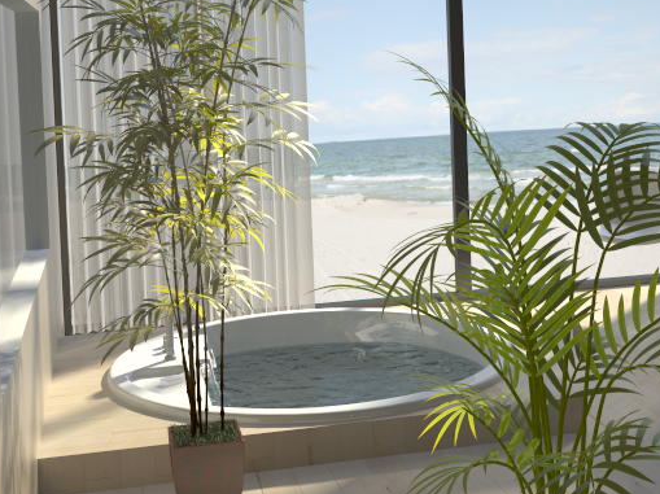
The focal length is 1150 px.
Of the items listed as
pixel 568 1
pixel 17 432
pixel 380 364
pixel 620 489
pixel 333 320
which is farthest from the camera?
pixel 568 1

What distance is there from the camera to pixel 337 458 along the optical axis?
3.90m

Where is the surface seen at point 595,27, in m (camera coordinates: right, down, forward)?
(3.83, -3.14, 16.13)

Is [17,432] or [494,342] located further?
[17,432]

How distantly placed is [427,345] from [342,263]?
1145 cm

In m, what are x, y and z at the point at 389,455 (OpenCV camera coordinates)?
(0.20, 0.69, 3.93)

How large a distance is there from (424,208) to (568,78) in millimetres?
2808

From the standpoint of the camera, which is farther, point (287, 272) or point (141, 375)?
point (287, 272)

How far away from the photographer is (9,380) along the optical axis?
2.88m

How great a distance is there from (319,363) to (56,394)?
3.79 ft

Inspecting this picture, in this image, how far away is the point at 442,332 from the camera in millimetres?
5150

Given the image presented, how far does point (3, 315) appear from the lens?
3276mm

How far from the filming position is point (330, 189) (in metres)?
16.5

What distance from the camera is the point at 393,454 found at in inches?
155

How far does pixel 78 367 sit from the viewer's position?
15.6 feet

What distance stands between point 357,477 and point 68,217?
8.11ft

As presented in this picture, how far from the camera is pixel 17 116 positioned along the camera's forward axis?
400 cm

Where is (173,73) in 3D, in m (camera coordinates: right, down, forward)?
(-0.41, -0.46, 3.01)

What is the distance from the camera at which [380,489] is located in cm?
365

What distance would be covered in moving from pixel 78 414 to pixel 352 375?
3.88 feet

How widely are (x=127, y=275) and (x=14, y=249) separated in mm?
2013

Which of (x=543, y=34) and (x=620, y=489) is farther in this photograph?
(x=543, y=34)

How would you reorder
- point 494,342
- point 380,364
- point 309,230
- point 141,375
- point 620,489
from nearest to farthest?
point 620,489
point 494,342
point 141,375
point 380,364
point 309,230
